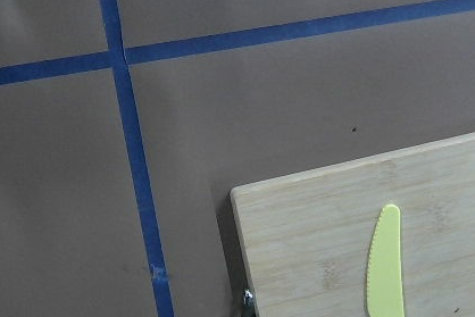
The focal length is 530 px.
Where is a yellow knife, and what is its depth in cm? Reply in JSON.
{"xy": [385, 301], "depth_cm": 33.0}
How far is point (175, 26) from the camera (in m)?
0.318
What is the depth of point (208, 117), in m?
0.324
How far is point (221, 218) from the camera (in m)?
0.329
